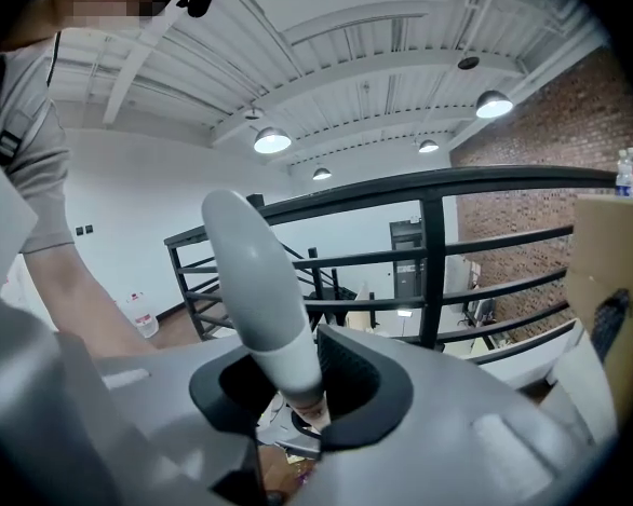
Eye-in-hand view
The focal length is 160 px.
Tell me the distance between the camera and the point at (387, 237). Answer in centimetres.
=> 551 centimetres
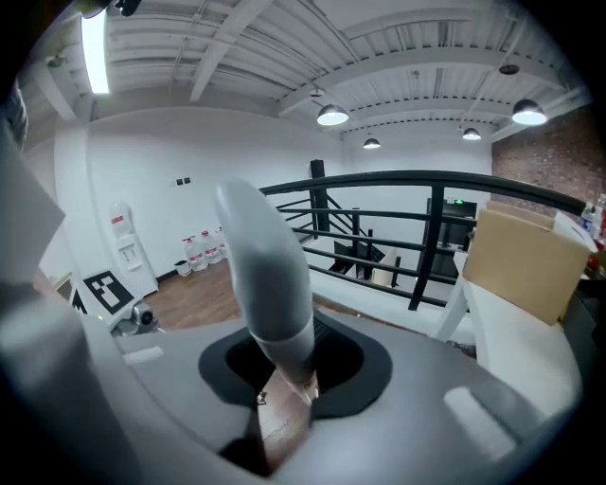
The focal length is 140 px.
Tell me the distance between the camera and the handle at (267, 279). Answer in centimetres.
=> 5 centimetres
